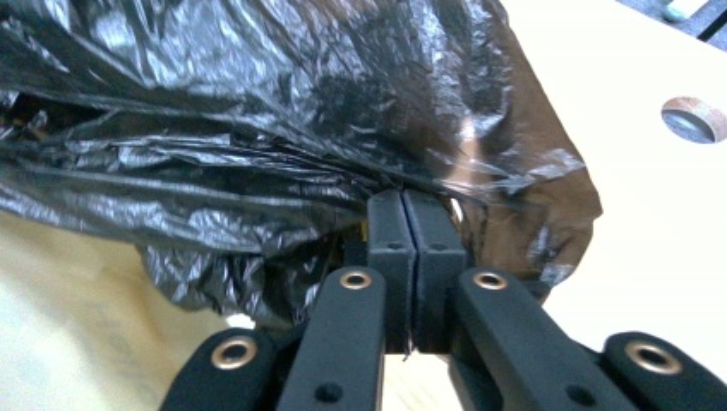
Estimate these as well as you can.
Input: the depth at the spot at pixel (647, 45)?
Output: 13.1 inches.
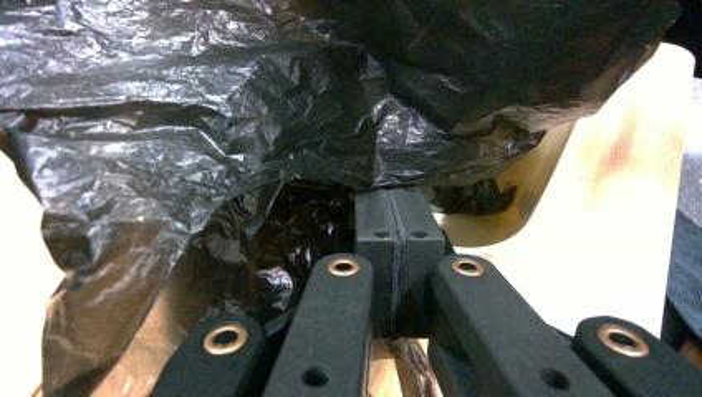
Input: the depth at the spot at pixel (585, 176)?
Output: 11.7 inches.
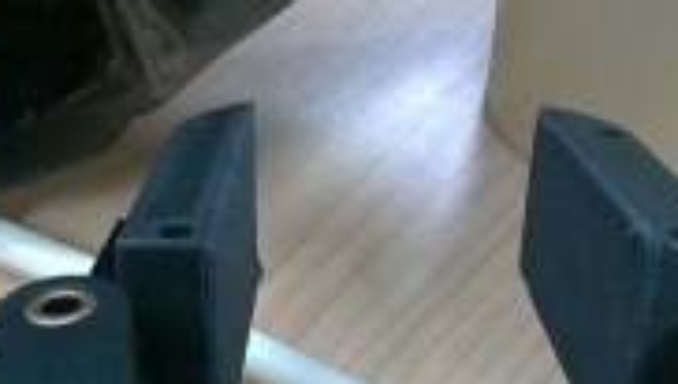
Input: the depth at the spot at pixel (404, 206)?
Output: 7.8 inches.
